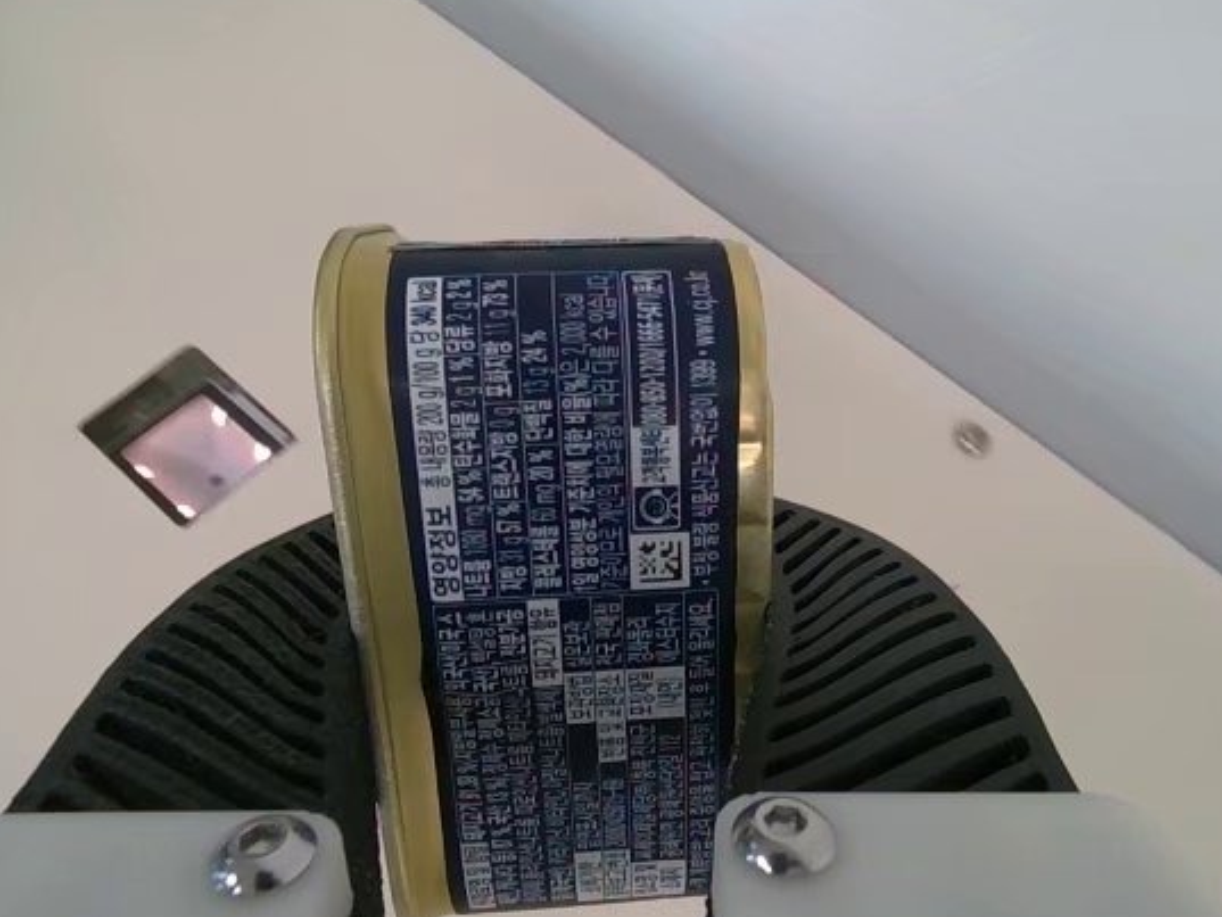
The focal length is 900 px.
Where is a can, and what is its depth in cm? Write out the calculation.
Location: (572, 585)
Endpoints: (529, 242), (592, 901)
Apparent size = √((592 − 529)² + (901 − 242)²) = 662 px
Real size ≈ 7.7 cm
Depth = focal length × real size ÷ apparent size = 900 × 7.7 ÷ 662 = 10.5 cm
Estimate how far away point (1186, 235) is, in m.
0.313
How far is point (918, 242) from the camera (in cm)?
39.3
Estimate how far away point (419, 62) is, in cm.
43.1
